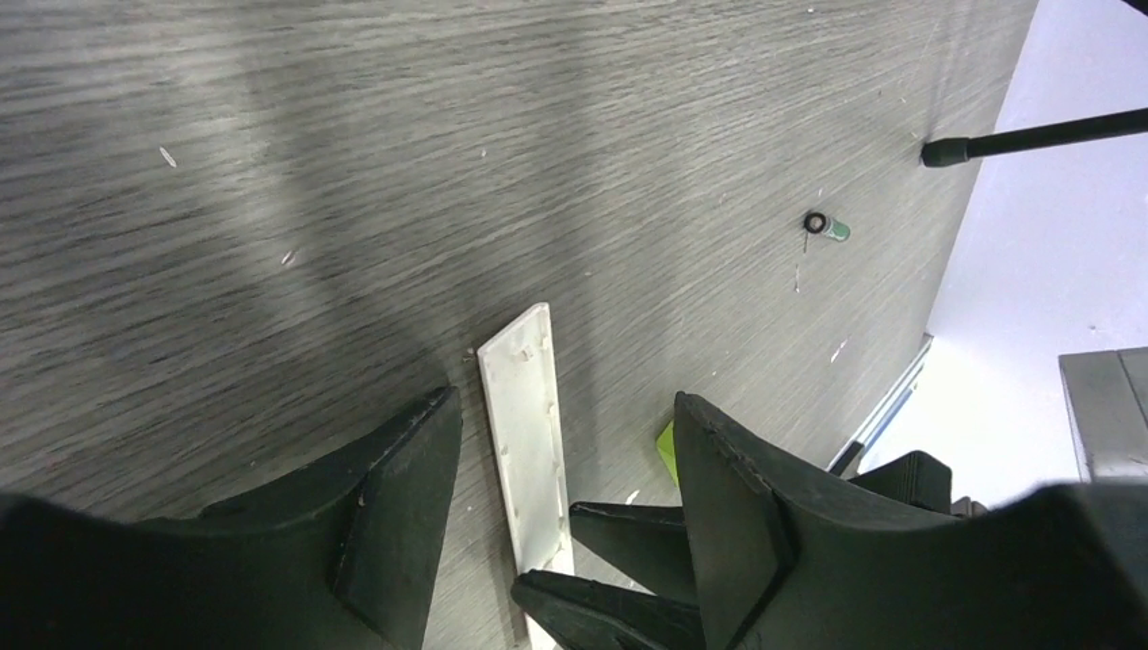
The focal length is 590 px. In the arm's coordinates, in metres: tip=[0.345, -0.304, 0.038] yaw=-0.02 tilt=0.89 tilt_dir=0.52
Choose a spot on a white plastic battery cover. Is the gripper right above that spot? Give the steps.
White plastic battery cover: pixel (516, 355)
Where the gripper would land: (508, 369)
Offset right in the picture ≈ 0.003 m
Offset up in the picture ≈ 0.004 m
Picture right, in the arm's axes = (cos(yaw), sin(yaw)) = (cos(-0.02), sin(-0.02)) = (1.000, -0.020)
Picture up, in the arm's axes = (-sin(yaw), cos(yaw)) = (0.020, 1.000)
Move = offset right * picture right + offset up * picture up = 0.003 * (1.000, -0.020) + 0.004 * (0.020, 1.000) = (0.003, 0.004) m
Goal = tip + move = (0.345, -0.304) + (0.003, 0.004) = (0.348, -0.300) m
Length of the move = sqrt(0.003^2 + 0.004^2) = 0.005 m
Lined up (within 0.02 m)? 0.005 < 0.02, so yes
